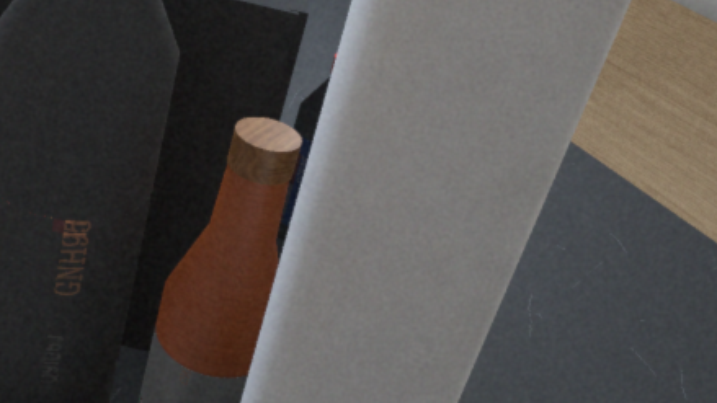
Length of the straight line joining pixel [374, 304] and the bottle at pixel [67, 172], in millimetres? 218 millimeters.
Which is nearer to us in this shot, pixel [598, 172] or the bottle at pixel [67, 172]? The bottle at pixel [67, 172].
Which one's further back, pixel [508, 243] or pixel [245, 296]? Pixel [245, 296].
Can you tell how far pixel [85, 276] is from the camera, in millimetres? 447 millimeters.
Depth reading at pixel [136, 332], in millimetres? 581 millimeters.
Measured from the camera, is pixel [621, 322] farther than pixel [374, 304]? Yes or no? Yes.
